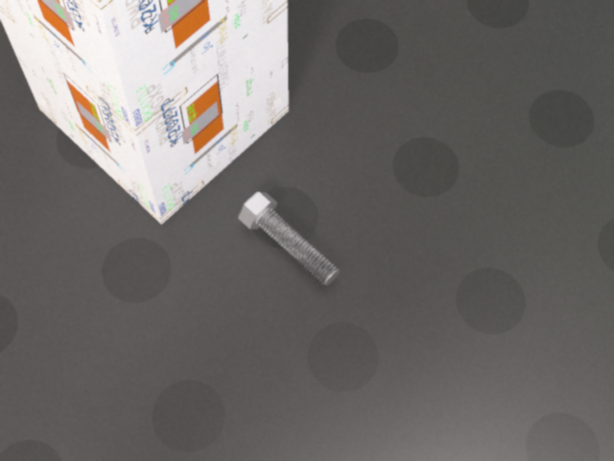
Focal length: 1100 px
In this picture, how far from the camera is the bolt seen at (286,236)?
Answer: 39.3 cm
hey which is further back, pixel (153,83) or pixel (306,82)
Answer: pixel (306,82)
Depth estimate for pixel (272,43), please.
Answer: 37.0 cm
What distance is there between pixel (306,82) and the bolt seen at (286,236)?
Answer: 7.0 cm
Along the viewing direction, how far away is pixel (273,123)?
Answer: 42.0 cm
